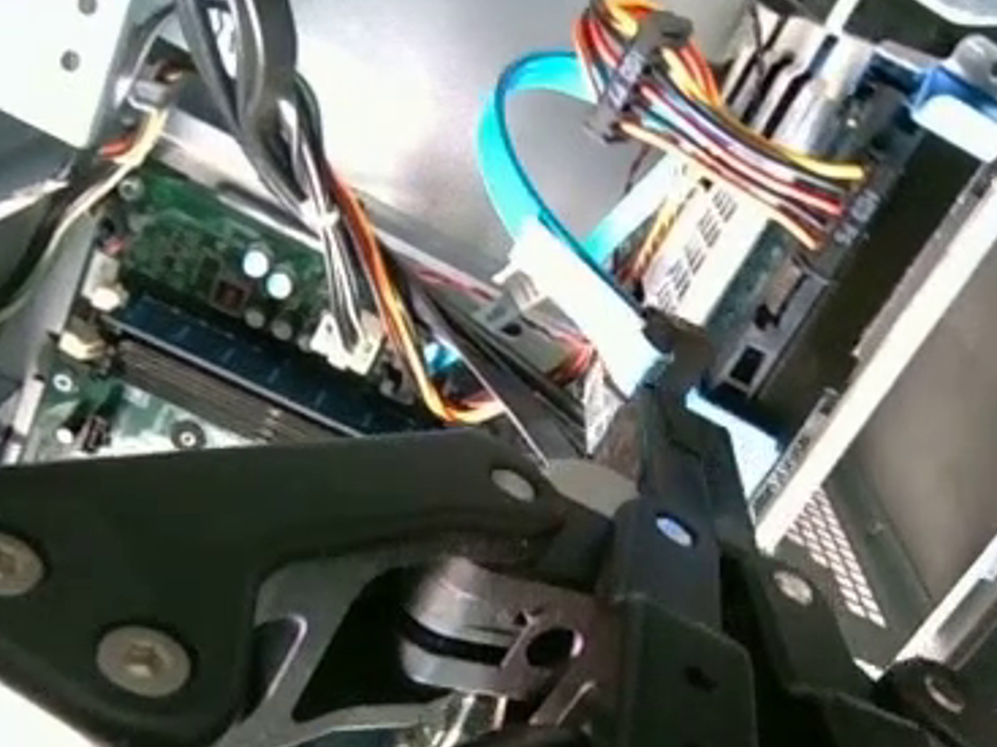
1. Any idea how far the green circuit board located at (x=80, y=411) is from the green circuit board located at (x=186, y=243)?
It comes to 7.3 cm.
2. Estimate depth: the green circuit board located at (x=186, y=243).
I'd estimate 34.1 cm.
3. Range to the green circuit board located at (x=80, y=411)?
Close to 36.6 cm.
